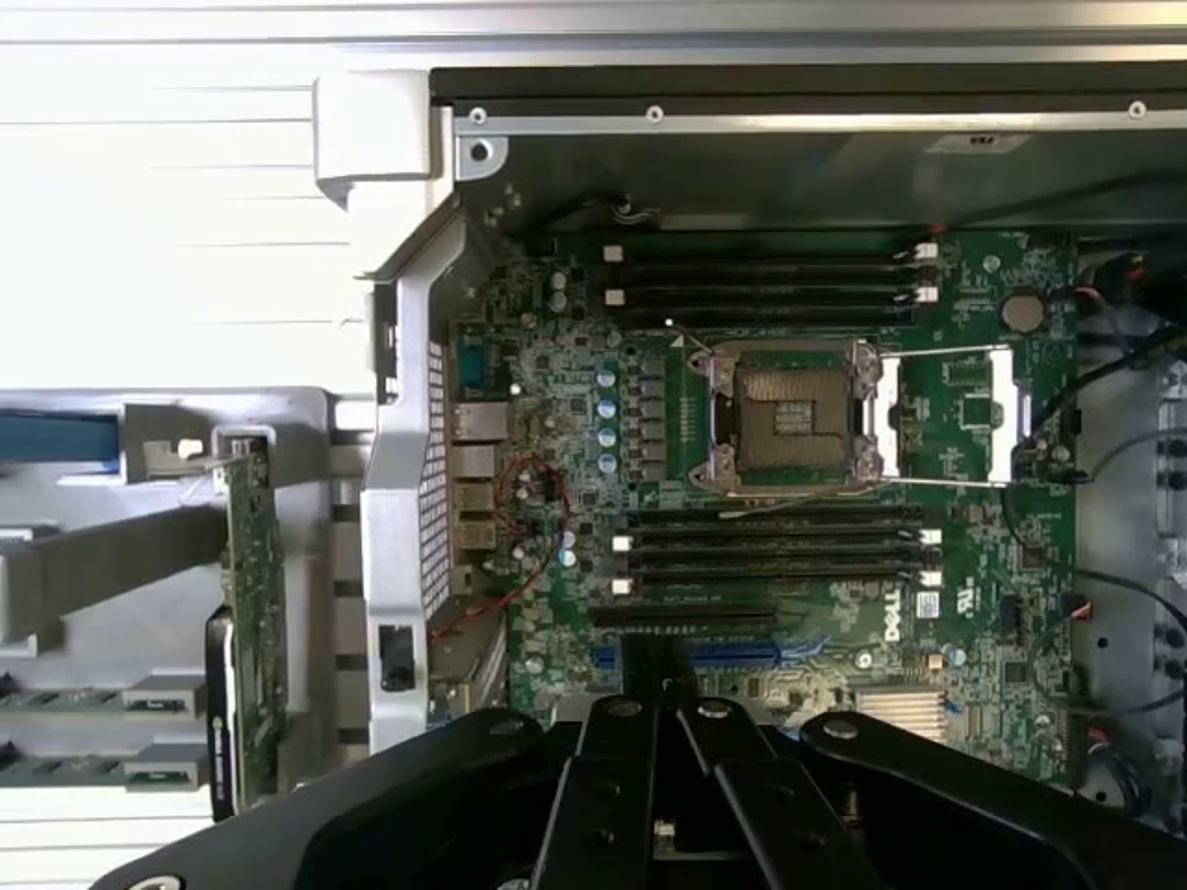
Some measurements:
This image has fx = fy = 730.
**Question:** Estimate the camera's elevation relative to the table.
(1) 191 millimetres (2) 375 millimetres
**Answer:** 2

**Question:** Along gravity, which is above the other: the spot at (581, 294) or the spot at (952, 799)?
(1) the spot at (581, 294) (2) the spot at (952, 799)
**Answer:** 2

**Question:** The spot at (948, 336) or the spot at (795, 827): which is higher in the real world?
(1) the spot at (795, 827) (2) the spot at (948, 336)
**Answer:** 1

